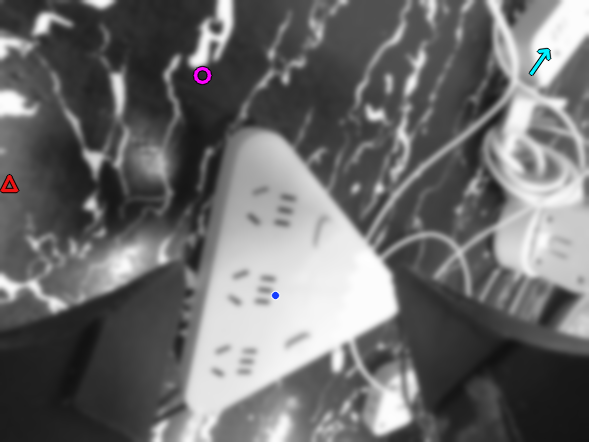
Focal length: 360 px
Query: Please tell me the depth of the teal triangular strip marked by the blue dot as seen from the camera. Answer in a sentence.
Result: The depth is 7.2 in.
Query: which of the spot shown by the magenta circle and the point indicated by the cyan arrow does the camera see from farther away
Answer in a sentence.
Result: The point indicated by the cyan arrow is deeper.
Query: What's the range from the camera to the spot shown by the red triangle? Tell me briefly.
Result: About 5.6 in from the camera.
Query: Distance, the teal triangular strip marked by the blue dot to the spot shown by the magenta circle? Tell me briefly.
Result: About 4.4 in.
